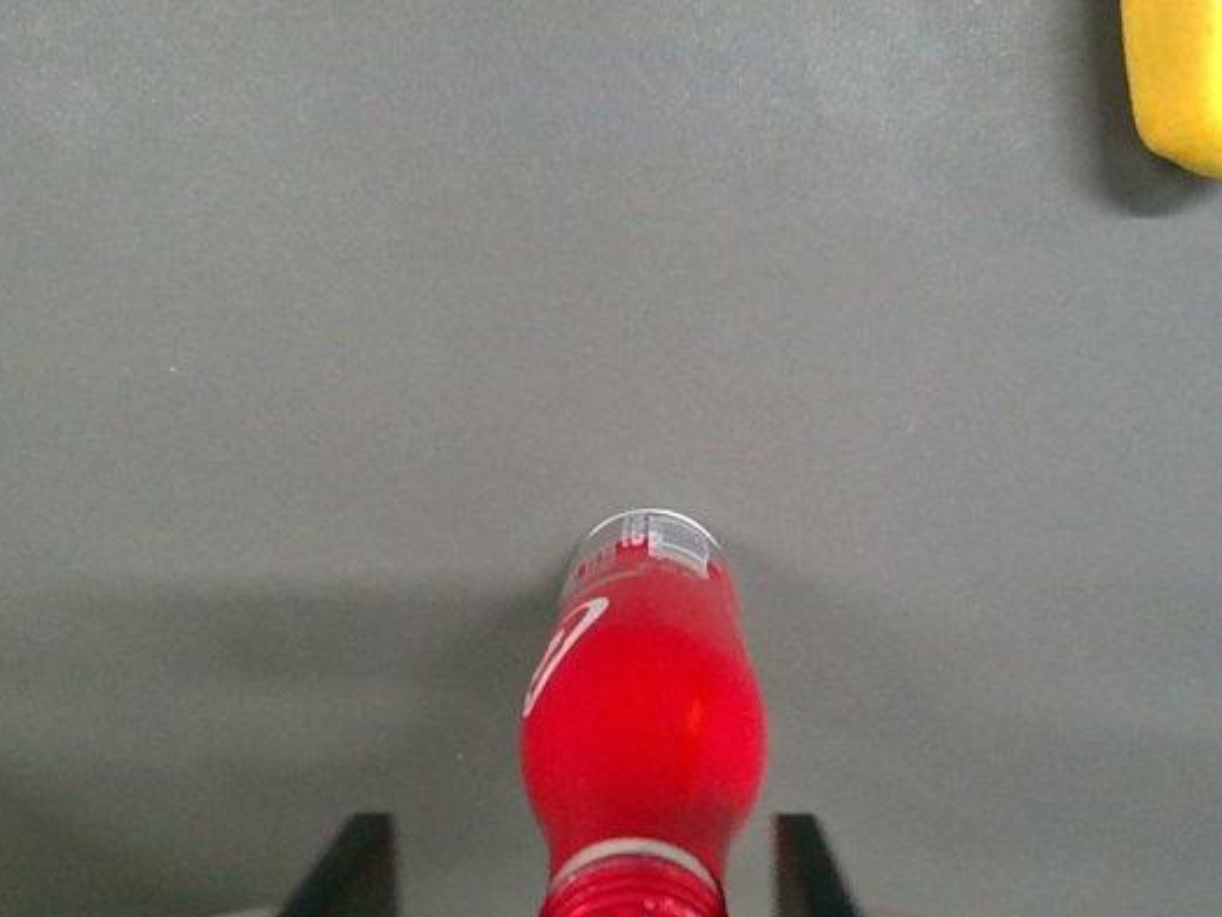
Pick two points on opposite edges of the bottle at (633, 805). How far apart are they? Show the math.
Actual size ≈ 4.2 cm
Edges: (530, 805), (752, 805)
Apparent size = 752 − 530 = 222 px
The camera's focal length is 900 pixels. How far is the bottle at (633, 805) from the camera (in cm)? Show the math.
Depth = focal length × actual size / apparent size = 900 × 4.2 / 222 = 17.0 cm
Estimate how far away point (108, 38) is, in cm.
24.7
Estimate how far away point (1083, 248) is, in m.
0.261
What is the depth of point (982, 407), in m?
0.273
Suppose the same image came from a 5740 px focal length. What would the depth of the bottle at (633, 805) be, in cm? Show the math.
Depth = focal length × actual size / apparent size = 5740 × 4.2 / 222 = 108.6 cm
